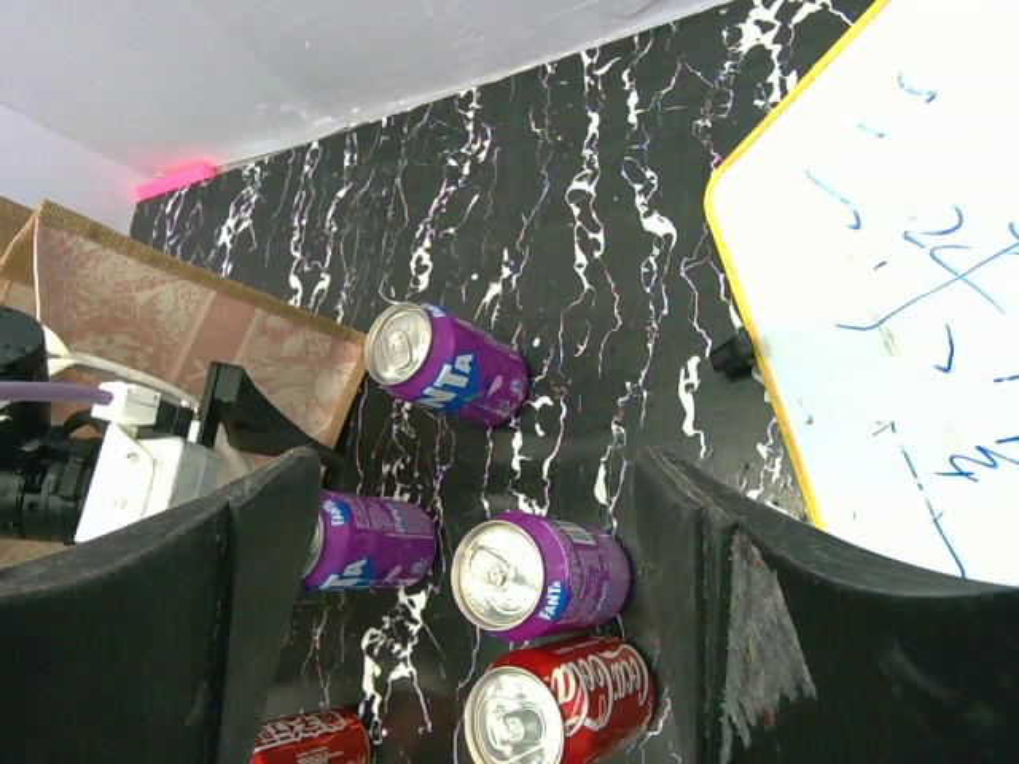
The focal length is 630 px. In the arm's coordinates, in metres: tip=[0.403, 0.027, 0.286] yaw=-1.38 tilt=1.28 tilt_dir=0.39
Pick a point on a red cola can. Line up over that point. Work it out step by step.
Red cola can: pixel (567, 701)
Spot straight below the gripper: (737, 544)
Error right in the picture ≈ -0.062 m
Error up in the picture ≈ -0.075 m
Picture right, in the arm's axes = (cos(yaw), sin(yaw)) = (cos(-1.38), sin(-1.38)) = (0.190, -0.982)
Picture up, in the arm's axes = (-sin(yaw), cos(yaw)) = (0.982, 0.190)
Move = error right × picture right + error up × picture up = -0.062 × (0.190, -0.982) + (-0.075) × (0.982, 0.190) = (-0.085, 0.047) m
Target = tip + move = (0.403, 0.027) + (-0.085, 0.047) = (0.318, 0.074) m
Length of the move = √((-0.085)² + 0.047²) = 0.097 m
Lined up before moving (within 0.02 m)? 0.097 ≥ 0.02, so no
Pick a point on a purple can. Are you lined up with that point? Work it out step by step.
Purple can: pixel (440, 365)
Spot straight below the gripper: (737, 544)
Error right in the picture ≈ -0.139 m
Error up in the picture ≈ 0.107 m
Picture right, in the arm's axes = (cos(yaw), sin(yaw)) = (cos(-1.38), sin(-1.38)) = (0.190, -0.982)
Picture up, in the arm's axes = (-sin(yaw), cos(yaw)) = (0.982, 0.190)
Move = error right × picture right + error up × picture up = -0.139 × (0.190, -0.982) + 0.107 × (0.982, 0.190) = (0.079, 0.157) m
Target = tip + move = (0.403, 0.027) + (0.079, 0.157) = (0.482, 0.184) m
Length of the move = √(0.079² + 0.157²) = 0.176 m
Lined up (within 0.02 m)? 0.176 ≥ 0.02, so no
